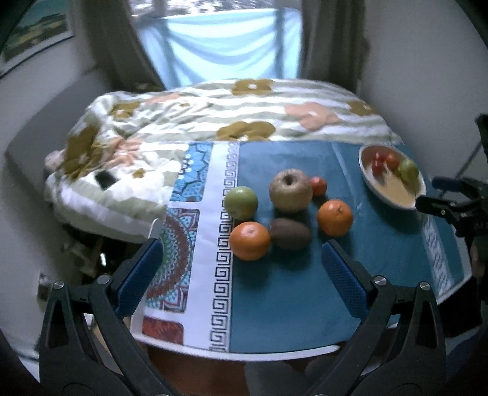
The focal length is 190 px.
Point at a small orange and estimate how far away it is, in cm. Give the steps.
Position in the image: (249, 239)
Opposite edges: (232, 250), (268, 232)
Apparent size = √((268 − 232)² + (250 − 232)²) = 40 px
Physical size ≈ 5.6 cm
Distance = focal length × physical size / apparent size = 190 × 5.6 / 40 = 26.6 cm
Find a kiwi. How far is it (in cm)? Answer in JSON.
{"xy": [288, 234], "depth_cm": 25.6}
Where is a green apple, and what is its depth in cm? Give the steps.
Position in the image: (241, 199)
Opposite edges: (224, 203), (258, 203)
Apparent size = 258 − 224 = 34 px
Physical size ≈ 5.3 cm
Distance = focal length × physical size / apparent size = 190 × 5.3 / 34 = 29.6 cm
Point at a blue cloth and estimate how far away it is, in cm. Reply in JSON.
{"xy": [188, 50], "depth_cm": 120.3}
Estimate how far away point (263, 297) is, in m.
0.230
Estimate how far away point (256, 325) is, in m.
0.203
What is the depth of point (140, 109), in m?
0.965
